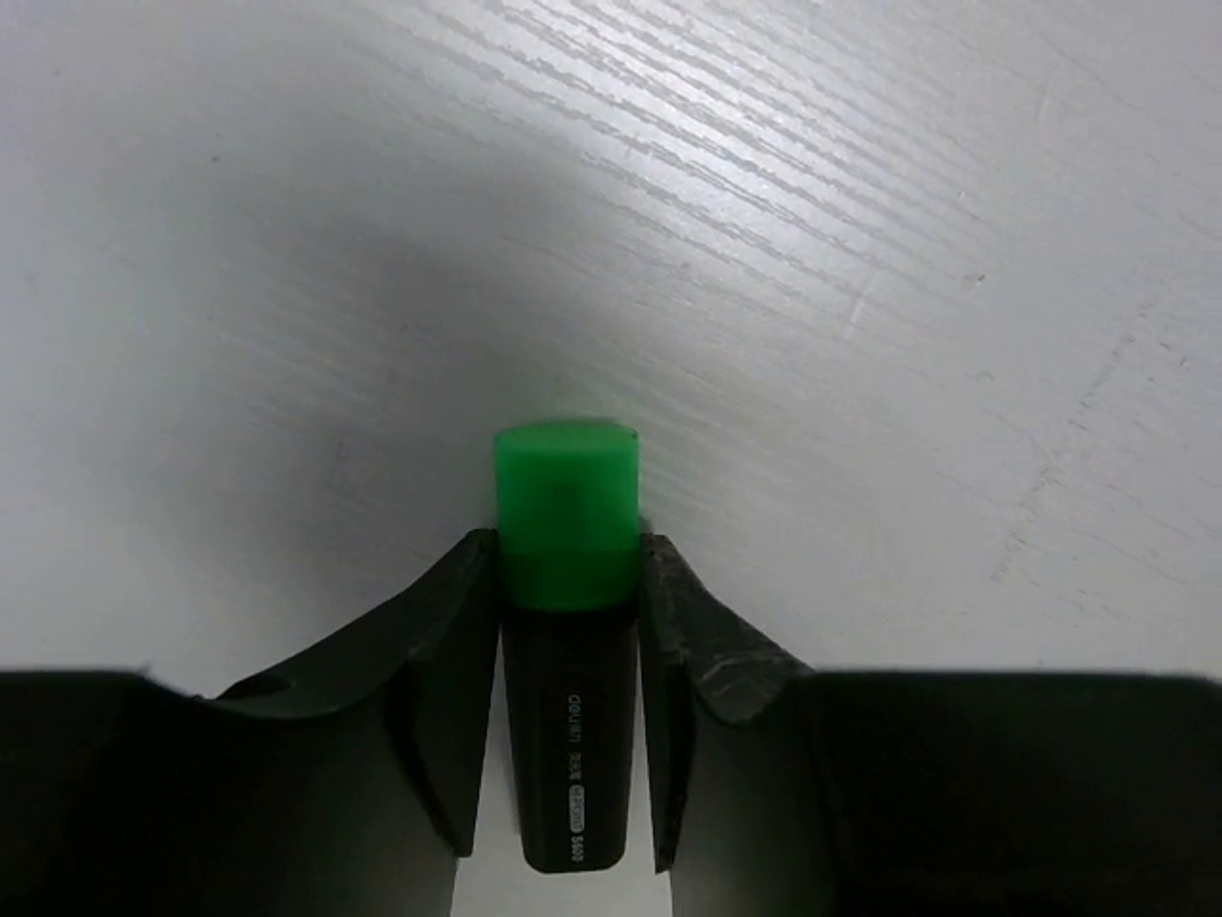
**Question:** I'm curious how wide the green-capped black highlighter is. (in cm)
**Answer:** 2.5

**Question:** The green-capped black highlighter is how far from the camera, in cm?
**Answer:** 12.7

